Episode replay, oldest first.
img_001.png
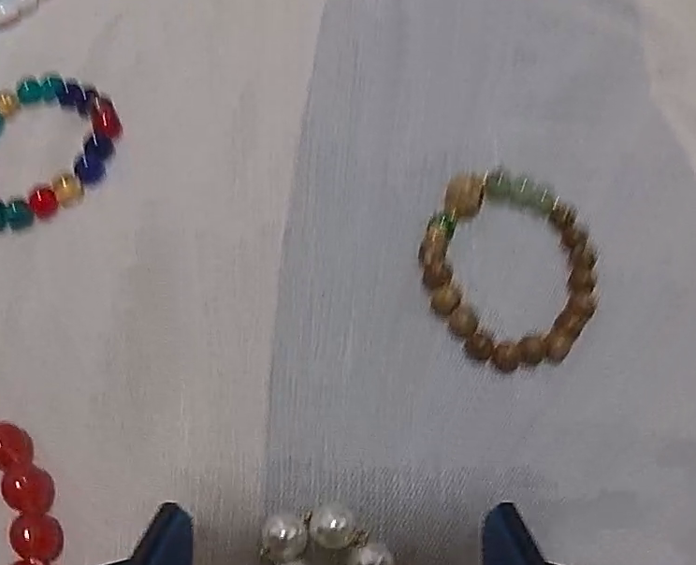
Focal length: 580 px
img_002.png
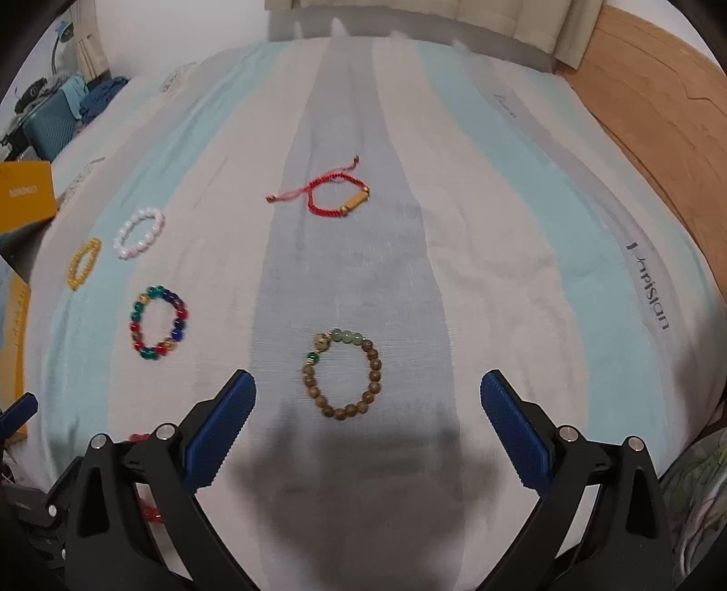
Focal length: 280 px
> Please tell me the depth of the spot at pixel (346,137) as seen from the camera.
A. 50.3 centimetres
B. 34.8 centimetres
B.
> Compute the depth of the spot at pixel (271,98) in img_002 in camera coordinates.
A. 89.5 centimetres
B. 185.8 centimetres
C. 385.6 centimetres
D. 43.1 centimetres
D.
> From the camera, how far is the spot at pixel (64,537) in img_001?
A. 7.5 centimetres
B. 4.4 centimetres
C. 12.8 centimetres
C.
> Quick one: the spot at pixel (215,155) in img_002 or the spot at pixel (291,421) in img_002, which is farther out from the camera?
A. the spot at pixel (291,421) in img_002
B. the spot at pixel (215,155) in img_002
B.
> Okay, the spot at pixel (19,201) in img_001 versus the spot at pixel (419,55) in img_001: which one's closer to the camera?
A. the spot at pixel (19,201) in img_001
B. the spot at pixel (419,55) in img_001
A.
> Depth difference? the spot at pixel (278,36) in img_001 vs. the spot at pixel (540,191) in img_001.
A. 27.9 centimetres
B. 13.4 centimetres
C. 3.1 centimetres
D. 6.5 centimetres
C.
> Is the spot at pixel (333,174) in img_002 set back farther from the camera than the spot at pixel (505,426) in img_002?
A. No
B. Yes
B.
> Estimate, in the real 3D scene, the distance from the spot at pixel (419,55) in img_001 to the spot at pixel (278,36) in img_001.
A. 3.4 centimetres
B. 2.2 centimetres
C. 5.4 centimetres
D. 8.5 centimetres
C.
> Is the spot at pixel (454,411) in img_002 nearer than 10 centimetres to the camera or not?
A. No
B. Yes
A.
